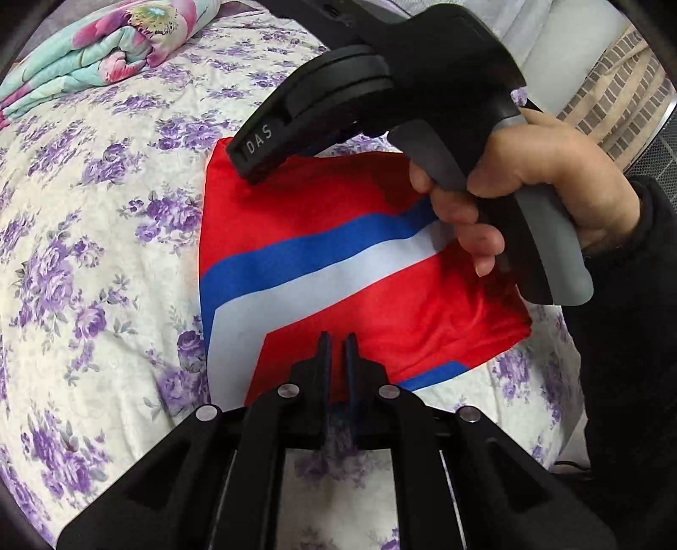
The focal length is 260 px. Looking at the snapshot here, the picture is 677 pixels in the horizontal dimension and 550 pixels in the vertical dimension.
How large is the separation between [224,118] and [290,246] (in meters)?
0.17

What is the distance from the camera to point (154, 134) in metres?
0.15

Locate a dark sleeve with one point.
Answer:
[626, 338]

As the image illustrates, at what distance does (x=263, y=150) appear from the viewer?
97mm

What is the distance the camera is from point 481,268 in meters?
0.12

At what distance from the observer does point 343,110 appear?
72mm

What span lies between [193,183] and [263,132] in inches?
3.67

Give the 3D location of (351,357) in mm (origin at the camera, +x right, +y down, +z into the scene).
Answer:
(6, 32, 100)

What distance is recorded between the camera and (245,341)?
10.1cm

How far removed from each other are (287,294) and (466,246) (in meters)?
0.09

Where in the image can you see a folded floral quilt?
[105, 46]

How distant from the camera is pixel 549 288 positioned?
0.294 feet

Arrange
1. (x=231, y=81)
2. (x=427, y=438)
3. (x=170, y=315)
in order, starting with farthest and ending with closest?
(x=231, y=81), (x=170, y=315), (x=427, y=438)

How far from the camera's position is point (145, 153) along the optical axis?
143 mm

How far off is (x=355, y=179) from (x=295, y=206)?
0.142 feet

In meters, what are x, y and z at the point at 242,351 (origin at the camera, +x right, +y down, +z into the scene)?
(-0.038, 0.030, 0.099)

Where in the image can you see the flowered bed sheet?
(105, 253)

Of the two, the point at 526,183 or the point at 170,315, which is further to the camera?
the point at 170,315

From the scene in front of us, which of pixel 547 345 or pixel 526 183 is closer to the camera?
pixel 526 183

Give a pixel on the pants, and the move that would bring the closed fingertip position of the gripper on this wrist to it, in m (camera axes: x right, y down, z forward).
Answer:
(338, 203), offset (0.002, -0.077, 0.013)

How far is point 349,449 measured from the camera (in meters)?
0.11
